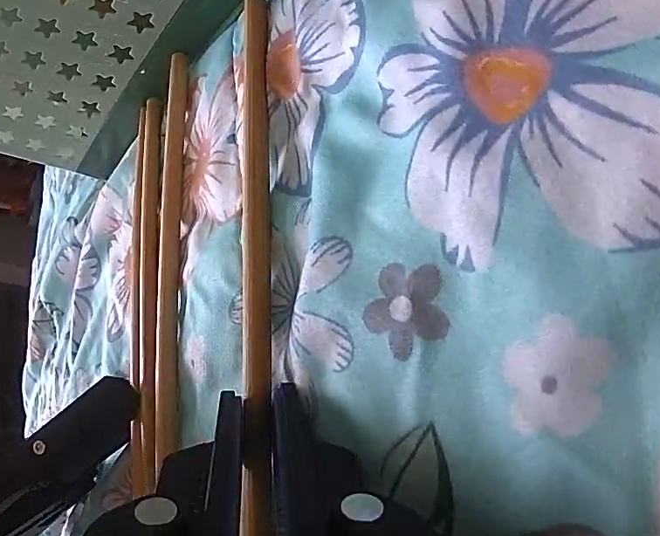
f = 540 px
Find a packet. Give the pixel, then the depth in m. not visible
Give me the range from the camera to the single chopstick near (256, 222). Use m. 0.135
